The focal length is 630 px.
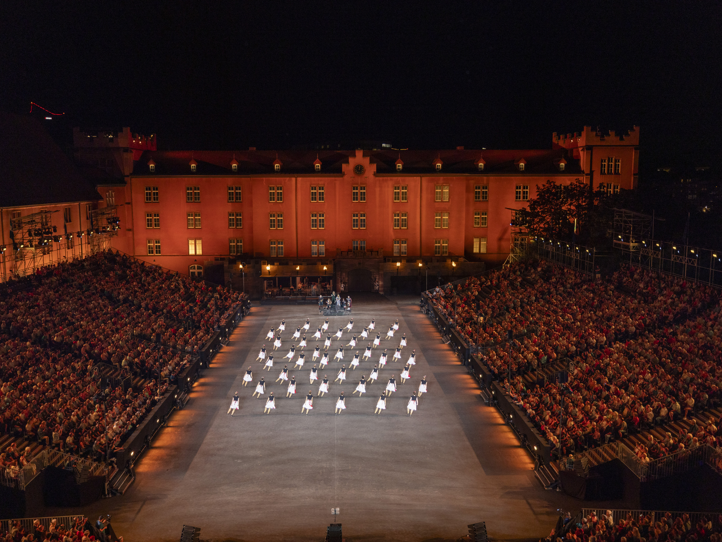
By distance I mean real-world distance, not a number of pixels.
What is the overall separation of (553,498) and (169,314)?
27.5 meters

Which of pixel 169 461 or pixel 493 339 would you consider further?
pixel 493 339

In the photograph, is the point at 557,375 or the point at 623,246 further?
the point at 623,246

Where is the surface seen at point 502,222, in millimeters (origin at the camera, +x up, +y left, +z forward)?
(4438, -12826, 57798)

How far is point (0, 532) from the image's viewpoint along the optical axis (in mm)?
15960

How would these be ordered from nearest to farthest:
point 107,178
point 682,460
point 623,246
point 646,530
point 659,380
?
point 646,530 < point 682,460 < point 659,380 < point 623,246 < point 107,178

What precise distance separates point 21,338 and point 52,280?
946 cm

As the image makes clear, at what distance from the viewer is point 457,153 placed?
59.7 m

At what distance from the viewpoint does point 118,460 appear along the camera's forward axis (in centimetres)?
2057

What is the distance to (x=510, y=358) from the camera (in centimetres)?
2867

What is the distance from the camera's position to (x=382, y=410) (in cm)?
2717

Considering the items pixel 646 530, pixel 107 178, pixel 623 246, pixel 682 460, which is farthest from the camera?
pixel 107 178

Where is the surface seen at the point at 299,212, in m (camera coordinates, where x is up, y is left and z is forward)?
(5.23, 5.52, 56.96)

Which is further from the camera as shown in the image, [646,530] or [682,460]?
[682,460]

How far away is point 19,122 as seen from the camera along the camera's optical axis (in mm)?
46269

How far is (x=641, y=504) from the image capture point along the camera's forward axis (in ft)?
62.1

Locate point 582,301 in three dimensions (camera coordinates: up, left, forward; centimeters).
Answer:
(-168, -1229, 3541)

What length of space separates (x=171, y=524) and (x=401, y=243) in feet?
138

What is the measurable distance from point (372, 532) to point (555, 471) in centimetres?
687

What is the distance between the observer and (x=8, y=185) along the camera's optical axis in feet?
129

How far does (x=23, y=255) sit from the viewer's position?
131 feet

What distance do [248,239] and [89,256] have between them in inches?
561

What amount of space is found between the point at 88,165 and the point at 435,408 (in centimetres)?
4224
